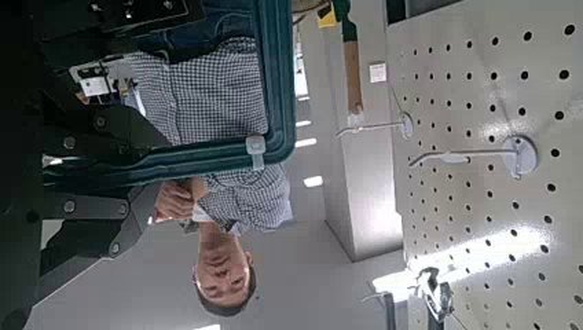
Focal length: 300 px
- Give the depth of the checked shirt at (220, 96) relative to the camera. I need it in cm. Return JSON.
- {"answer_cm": 71}
- is the camera less than 500 centimeters away from the spot at pixel (161, 297)
Return JSON.
- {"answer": true}
- How far is the spot at pixel (435, 54) from me, looking through this camera, in cm? Return JSON.
- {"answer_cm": 33}
- Report the depth value at the spot at pixel (140, 289). I need it in cm. Return JSON.
- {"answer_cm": 260}
- Let me know the depth of the spot at pixel (462, 36). I need it in cm. Return JSON.
- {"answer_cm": 28}
- Work out how far the spot at pixel (448, 312) is from the camera's viewpoint. I need it in cm. Return JSON.
- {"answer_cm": 28}
